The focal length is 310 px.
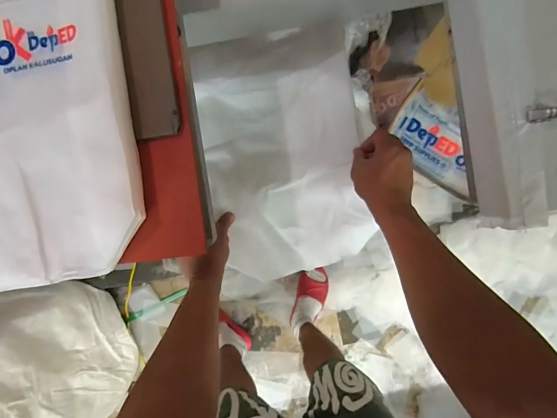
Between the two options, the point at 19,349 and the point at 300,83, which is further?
the point at 19,349

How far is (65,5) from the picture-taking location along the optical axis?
0.976ft

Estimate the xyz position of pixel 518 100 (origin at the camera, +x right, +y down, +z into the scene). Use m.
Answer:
(0.192, -0.087, 0.251)

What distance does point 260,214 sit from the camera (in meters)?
0.55

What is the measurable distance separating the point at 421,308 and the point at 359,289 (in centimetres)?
91.3

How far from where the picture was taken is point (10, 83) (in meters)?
0.31

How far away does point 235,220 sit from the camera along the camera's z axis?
1.789ft

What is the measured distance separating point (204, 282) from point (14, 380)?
961 millimetres

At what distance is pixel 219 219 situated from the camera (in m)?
0.51

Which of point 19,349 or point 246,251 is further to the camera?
point 19,349

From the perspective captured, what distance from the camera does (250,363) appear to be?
123.3cm

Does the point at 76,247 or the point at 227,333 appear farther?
the point at 227,333

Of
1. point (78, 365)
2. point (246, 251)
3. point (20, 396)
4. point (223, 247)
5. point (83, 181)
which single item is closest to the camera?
point (83, 181)

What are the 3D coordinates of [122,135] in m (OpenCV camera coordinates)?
(-0.143, -0.067, 0.288)

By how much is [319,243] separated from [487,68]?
1.172ft

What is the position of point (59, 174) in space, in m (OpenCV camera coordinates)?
(-0.208, -0.032, 0.299)

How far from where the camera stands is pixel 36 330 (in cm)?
100.3

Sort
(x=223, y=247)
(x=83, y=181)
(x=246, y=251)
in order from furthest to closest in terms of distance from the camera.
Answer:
(x=246, y=251)
(x=223, y=247)
(x=83, y=181)

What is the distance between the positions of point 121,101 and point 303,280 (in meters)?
1.00

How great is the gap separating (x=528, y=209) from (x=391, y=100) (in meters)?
0.71

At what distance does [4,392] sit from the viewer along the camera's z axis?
0.92 meters

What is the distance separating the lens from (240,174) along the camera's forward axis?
55.3cm

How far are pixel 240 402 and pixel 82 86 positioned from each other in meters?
0.70
